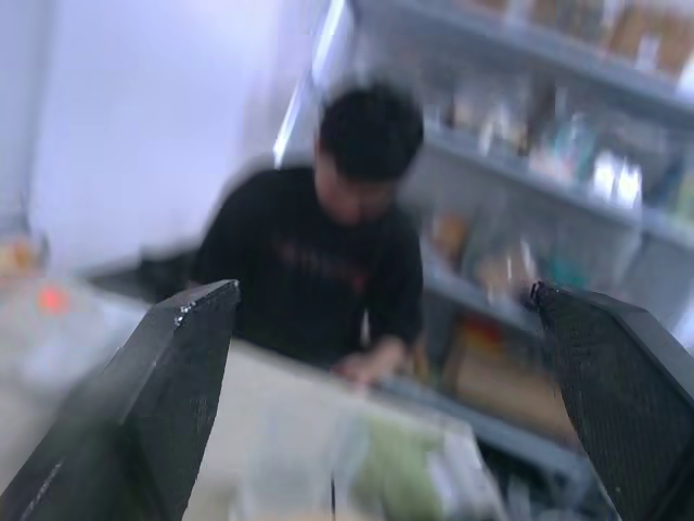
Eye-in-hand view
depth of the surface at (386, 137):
69.2 cm
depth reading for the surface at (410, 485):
44.3 cm
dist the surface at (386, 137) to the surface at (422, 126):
7.8 cm
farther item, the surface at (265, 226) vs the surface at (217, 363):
the surface at (265, 226)
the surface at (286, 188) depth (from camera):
88.3 cm
